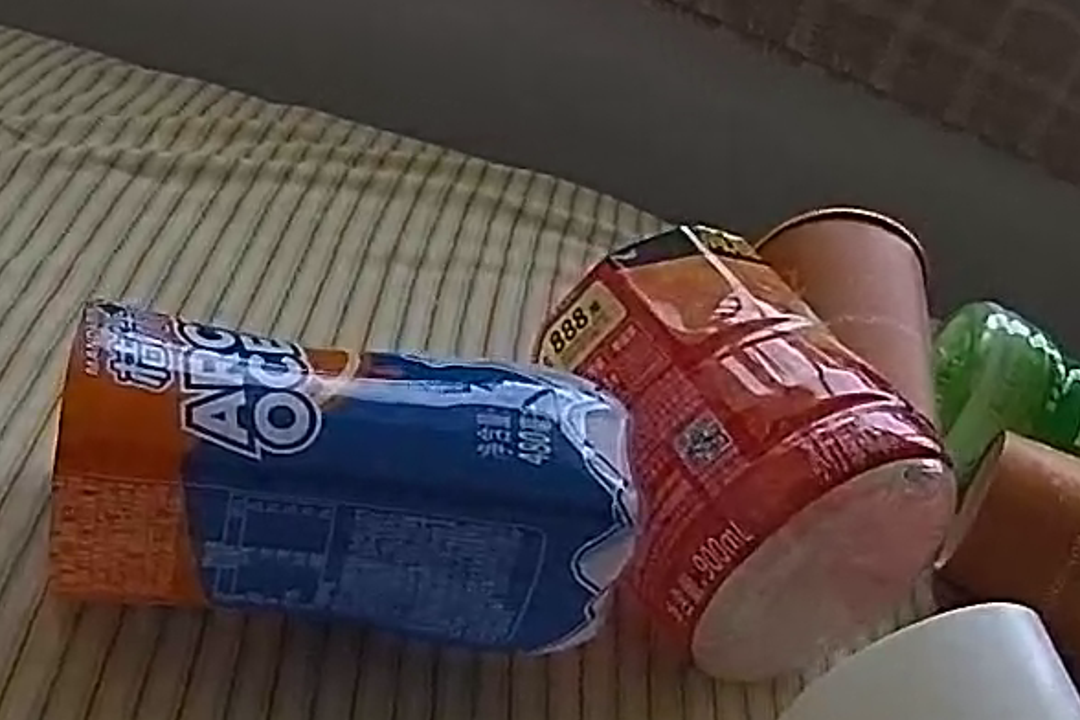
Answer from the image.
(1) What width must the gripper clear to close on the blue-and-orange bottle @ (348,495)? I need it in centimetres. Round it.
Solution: That'd be about 6 cm.
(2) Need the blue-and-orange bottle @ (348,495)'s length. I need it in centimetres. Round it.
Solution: I'd put the blue-and-orange bottle @ (348,495) at 12 cm.
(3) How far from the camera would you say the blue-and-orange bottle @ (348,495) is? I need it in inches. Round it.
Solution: I'd estimate 9 in.
